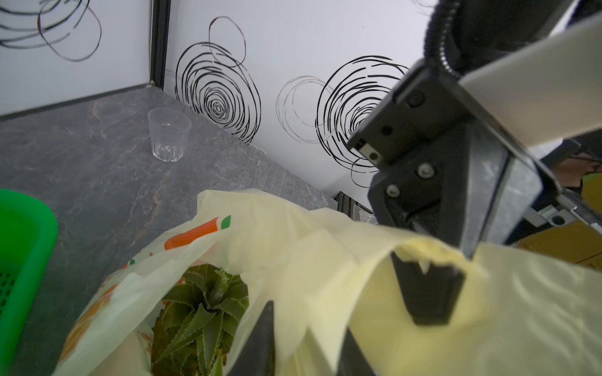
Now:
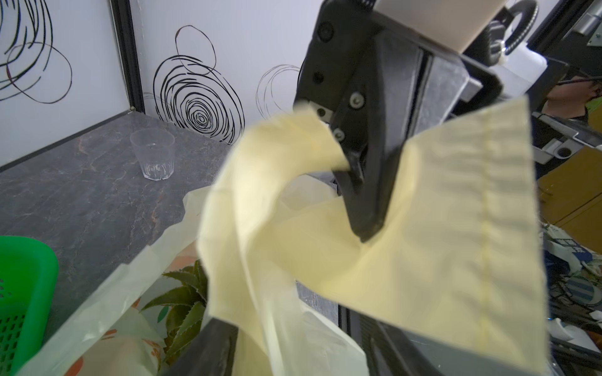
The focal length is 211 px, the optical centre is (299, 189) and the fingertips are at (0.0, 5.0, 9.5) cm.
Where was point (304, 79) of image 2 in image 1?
[371, 127]
